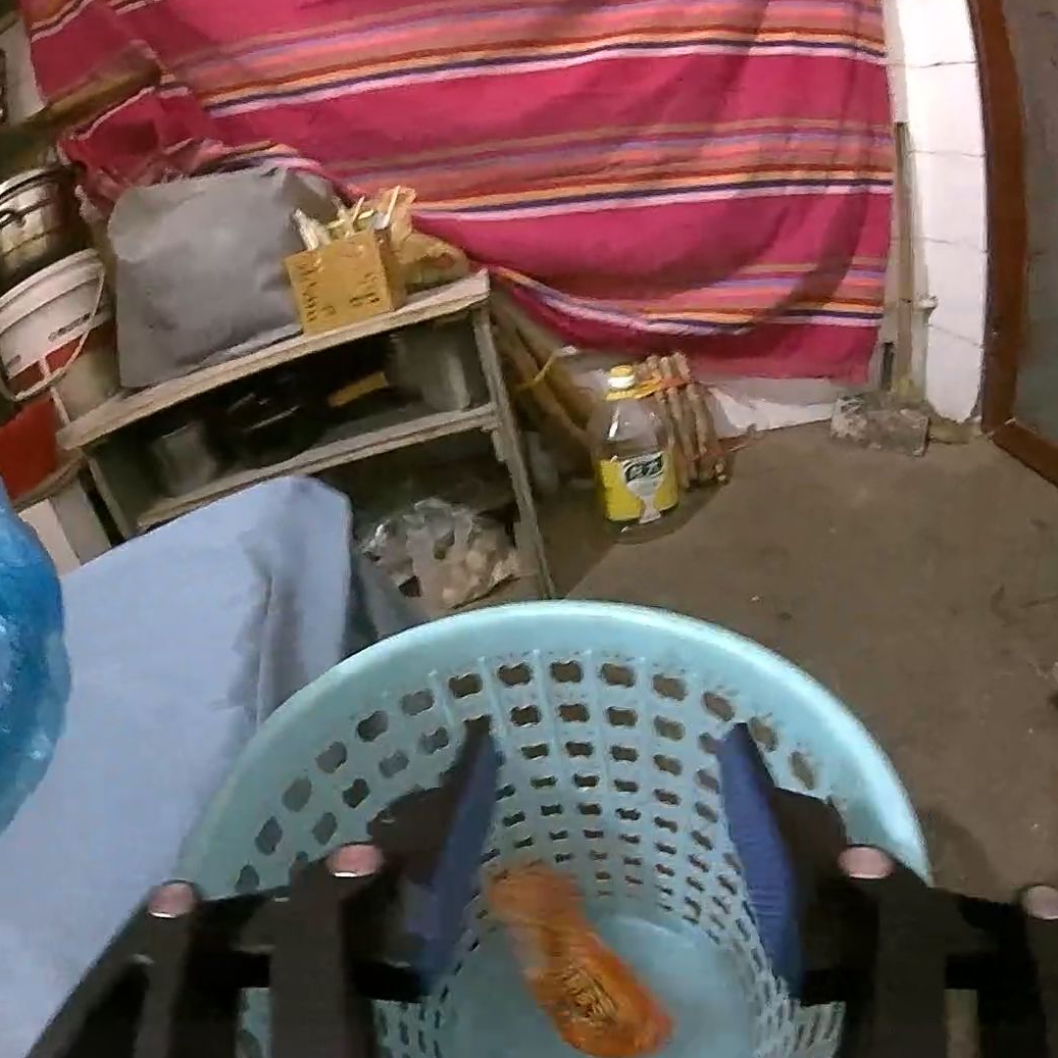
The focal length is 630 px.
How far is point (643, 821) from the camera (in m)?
0.318
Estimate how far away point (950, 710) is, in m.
0.789
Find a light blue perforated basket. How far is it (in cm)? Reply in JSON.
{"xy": [621, 710], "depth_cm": 28.2}
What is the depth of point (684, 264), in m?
1.204
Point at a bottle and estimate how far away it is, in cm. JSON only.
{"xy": [633, 452], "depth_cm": 117.6}
